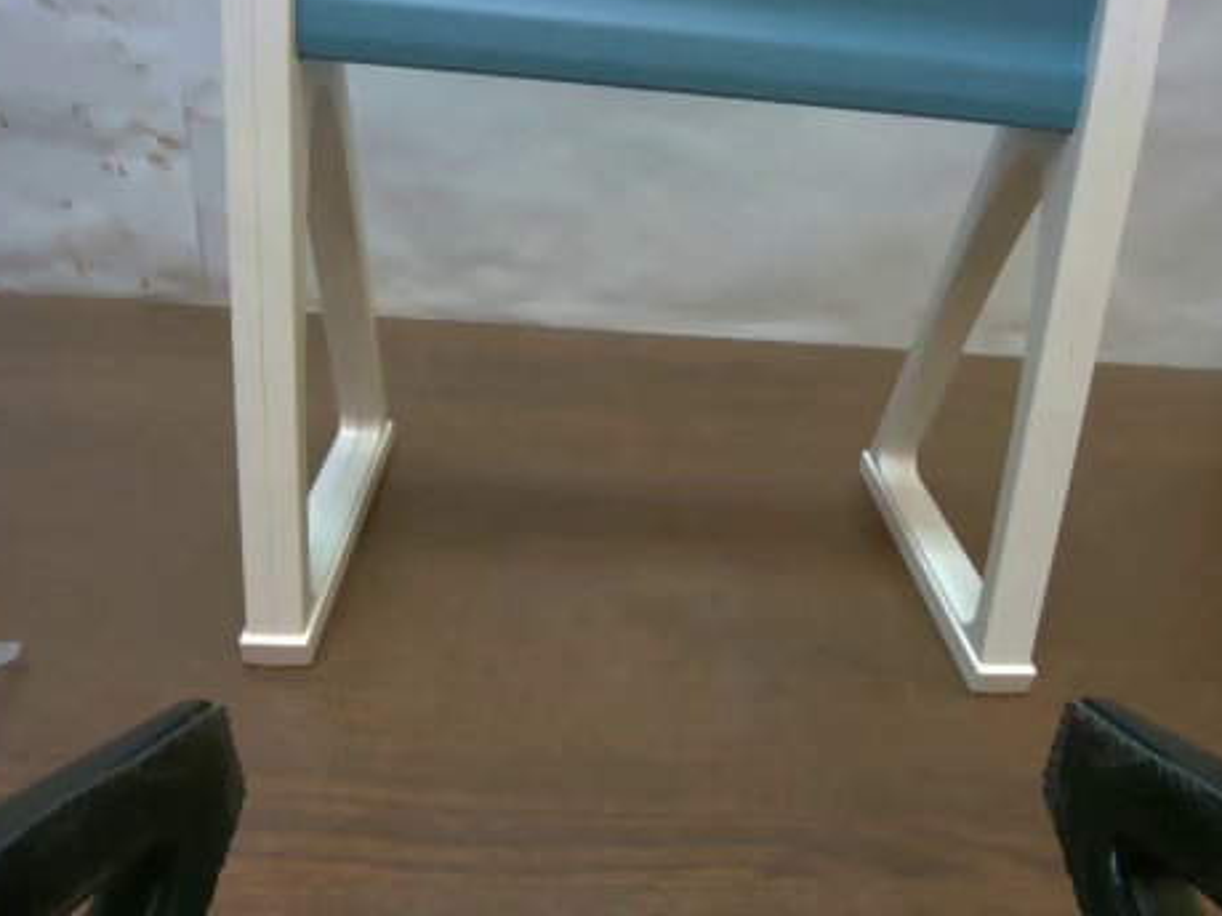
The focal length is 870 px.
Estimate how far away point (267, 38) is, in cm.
26.6
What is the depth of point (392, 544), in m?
0.401
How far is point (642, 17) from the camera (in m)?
0.272
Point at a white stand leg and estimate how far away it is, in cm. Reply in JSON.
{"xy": [288, 107], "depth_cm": 27.2}
